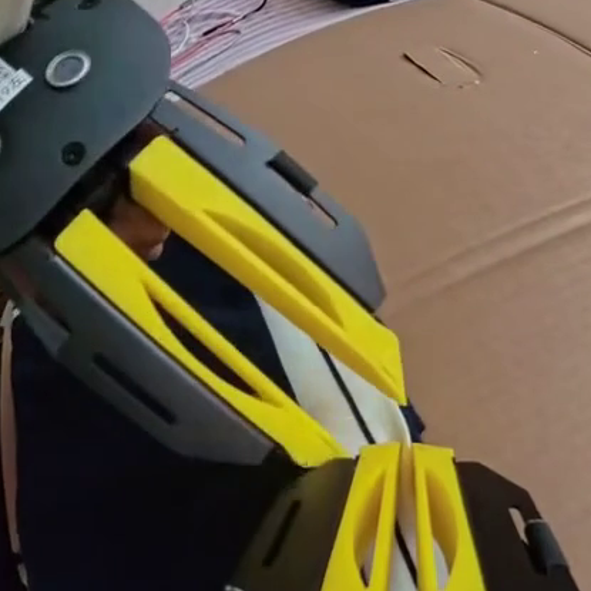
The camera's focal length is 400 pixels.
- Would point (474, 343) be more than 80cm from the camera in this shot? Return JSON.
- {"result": false}
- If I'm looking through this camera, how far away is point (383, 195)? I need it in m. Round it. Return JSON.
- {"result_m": 0.58}
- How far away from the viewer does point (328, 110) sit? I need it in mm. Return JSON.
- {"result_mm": 766}
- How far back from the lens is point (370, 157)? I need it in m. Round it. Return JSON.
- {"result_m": 0.64}
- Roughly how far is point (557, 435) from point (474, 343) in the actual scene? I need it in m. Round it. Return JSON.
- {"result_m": 0.13}
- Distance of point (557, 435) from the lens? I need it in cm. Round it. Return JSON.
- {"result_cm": 31}
